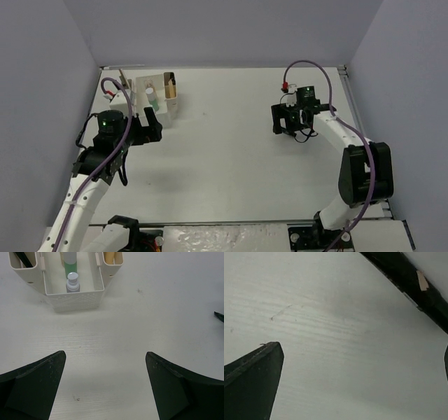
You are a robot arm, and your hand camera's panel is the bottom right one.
Question: Check if the black tube located at (403, 274) is closer to camera than the point at (347, 325). Reply YES or NO.
Answer: YES

Question: camera to the point at (275, 289) distance pls
I need it in cm.
Answer: ~22 cm

Question: Distance of the point at (374, 295) from camera < 29 cm? Reply YES or NO.
Answer: YES

Question: closer to camera: the point at (424, 396) or the point at (226, 408)?
Answer: the point at (226, 408)

Question: Can you estimate how far the point at (424, 396) is from the black tube located at (403, 274) (cm)?
Answer: ~10 cm

Question: What's the depth to the point at (238, 287) (cm)?
Answer: ~23 cm

